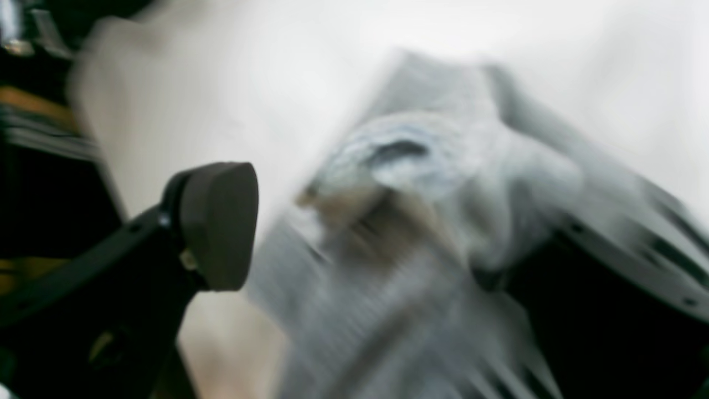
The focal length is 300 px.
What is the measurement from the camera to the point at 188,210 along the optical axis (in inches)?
2.66
